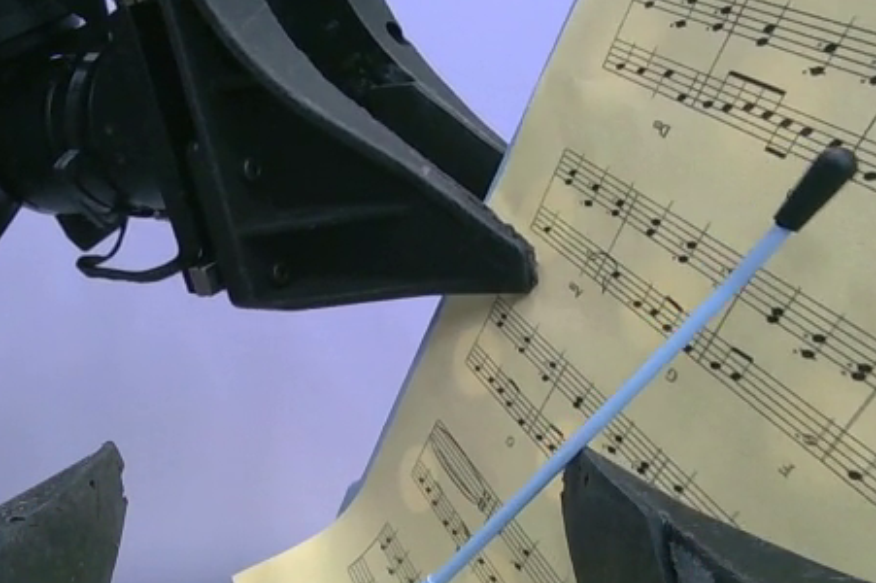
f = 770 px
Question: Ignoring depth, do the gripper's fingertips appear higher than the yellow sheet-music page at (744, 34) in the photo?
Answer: No.

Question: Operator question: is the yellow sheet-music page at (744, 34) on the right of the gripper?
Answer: Yes.

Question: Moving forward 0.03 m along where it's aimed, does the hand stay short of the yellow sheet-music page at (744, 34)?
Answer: Yes.

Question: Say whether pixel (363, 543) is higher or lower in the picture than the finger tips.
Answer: Lower.

